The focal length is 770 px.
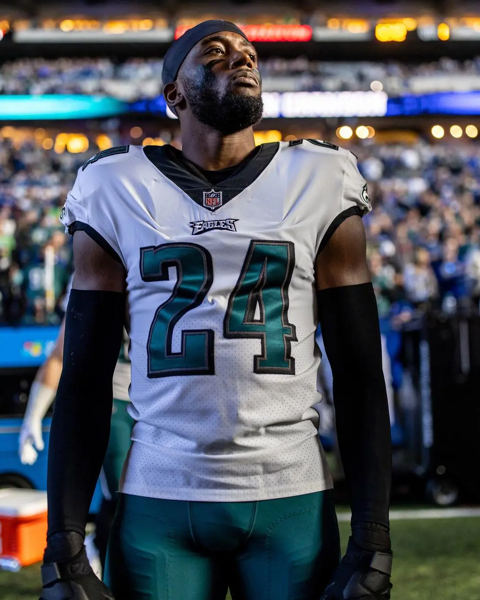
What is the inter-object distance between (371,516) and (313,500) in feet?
0.34

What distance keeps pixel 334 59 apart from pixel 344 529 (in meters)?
20.0

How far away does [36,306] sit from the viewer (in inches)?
294

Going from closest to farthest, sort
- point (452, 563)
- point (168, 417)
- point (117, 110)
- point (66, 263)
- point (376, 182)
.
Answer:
point (168, 417) → point (452, 563) → point (66, 263) → point (376, 182) → point (117, 110)

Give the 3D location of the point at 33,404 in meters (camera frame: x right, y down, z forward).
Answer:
(-0.99, 0.50, 3.69)

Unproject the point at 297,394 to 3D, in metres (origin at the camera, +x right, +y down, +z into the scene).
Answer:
(0.10, 0.16, 1.33)

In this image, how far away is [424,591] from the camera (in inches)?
142

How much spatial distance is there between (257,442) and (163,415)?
17 centimetres

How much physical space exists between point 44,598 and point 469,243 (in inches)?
402

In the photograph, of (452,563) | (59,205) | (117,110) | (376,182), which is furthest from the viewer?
(117,110)

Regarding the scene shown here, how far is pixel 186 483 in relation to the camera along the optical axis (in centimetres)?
127

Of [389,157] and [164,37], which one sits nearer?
[389,157]

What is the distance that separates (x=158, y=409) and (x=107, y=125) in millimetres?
20040

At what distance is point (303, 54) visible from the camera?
2270cm

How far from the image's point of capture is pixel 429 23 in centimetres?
2548

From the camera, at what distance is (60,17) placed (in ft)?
81.7

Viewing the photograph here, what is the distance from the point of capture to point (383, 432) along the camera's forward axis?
1.34 meters

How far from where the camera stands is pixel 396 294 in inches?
355

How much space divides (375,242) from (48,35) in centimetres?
1565

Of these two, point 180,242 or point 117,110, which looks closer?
point 180,242

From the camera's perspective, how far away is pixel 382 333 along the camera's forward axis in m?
6.08

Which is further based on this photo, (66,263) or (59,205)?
(59,205)

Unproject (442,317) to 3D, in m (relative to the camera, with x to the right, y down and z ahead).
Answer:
(1.47, 0.13, 5.57)
